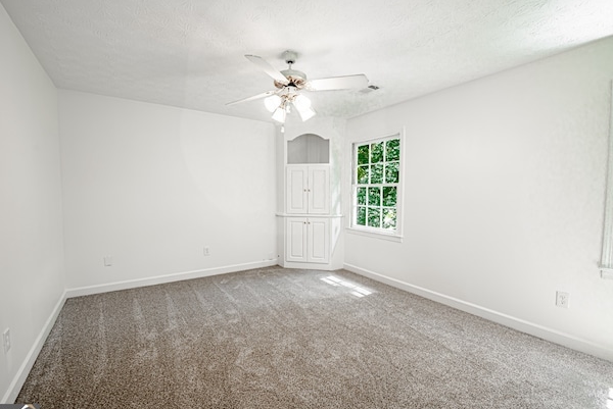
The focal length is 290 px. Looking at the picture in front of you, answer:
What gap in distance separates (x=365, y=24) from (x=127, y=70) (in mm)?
2333

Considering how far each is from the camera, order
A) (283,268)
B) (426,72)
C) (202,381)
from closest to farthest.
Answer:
(202,381) → (426,72) → (283,268)

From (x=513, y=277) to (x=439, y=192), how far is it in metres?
1.15

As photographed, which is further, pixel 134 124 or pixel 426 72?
pixel 134 124

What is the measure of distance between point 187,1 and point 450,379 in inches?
119

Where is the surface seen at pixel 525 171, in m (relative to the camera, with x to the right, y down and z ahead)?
(2.03, -0.30, 2.74)

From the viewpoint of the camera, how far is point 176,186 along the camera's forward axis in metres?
4.14

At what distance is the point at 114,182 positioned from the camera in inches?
147

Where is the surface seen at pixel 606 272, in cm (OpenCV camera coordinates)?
(233, 53, 230)

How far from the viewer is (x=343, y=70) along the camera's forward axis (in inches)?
113

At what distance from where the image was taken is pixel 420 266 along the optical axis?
3.68 m

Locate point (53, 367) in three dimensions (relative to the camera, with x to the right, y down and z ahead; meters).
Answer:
(-1.84, 1.19, 2.08)

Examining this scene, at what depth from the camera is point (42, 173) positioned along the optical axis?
2697 mm

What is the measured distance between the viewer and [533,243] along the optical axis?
2696 mm

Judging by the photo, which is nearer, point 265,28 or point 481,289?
point 265,28

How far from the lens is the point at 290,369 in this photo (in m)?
2.09

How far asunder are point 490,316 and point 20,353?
3939 mm

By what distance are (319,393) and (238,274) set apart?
2.88 metres

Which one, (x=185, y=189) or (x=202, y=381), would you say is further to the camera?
(x=185, y=189)

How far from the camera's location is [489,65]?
2.75 meters

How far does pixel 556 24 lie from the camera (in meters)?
2.08

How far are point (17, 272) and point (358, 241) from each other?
12.6 ft

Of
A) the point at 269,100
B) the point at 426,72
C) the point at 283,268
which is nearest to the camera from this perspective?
the point at 269,100
